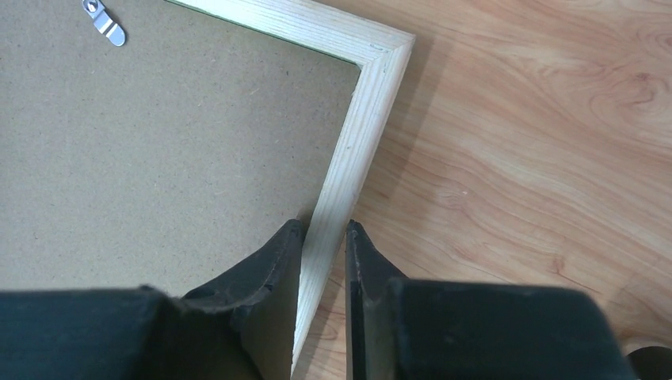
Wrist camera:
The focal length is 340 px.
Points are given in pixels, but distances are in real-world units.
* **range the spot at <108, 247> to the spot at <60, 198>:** 3.5 cm
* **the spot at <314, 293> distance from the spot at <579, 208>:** 12.1 cm
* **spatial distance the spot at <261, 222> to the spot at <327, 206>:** 3.3 cm
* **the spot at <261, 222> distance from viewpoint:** 15.8 cm
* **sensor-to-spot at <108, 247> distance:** 17.4 cm
